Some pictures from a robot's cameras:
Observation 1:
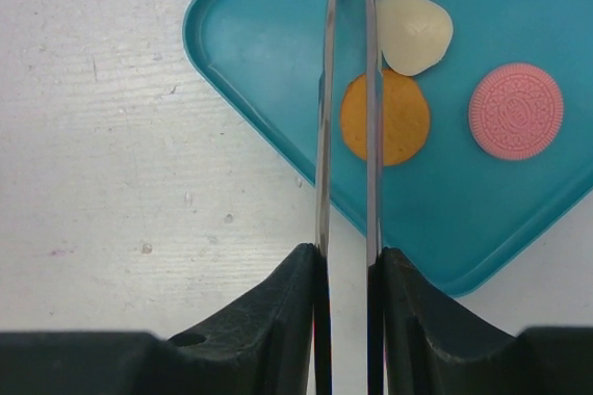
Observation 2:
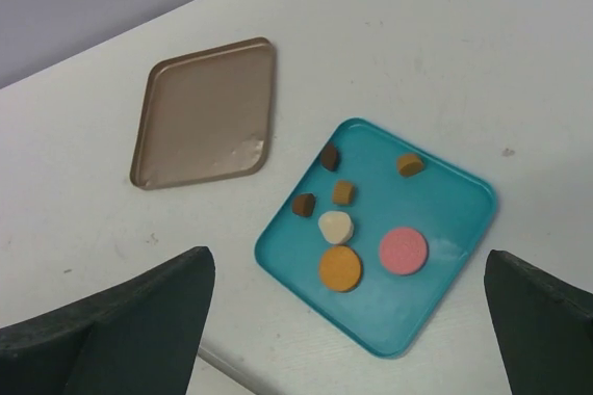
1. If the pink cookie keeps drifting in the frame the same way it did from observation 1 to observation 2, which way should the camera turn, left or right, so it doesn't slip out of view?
left
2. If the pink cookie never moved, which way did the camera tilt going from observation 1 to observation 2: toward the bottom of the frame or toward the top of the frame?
toward the top of the frame
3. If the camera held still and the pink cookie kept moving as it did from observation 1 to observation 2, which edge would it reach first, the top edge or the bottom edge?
the bottom edge
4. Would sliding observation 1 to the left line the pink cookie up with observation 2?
yes
